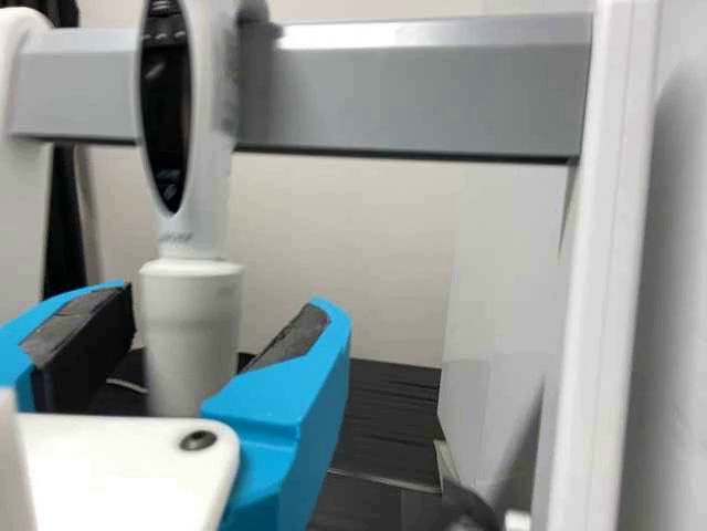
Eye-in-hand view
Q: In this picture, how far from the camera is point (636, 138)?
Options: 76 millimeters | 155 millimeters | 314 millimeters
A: 155 millimeters
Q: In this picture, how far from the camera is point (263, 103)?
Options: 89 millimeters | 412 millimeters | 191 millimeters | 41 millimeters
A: 191 millimeters
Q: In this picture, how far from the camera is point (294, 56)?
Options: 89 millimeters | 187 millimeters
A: 187 millimeters
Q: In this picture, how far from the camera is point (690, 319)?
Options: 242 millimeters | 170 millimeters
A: 170 millimeters
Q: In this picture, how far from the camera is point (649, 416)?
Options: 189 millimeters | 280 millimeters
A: 189 millimeters
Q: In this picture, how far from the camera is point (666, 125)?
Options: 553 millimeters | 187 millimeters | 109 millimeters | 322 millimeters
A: 187 millimeters
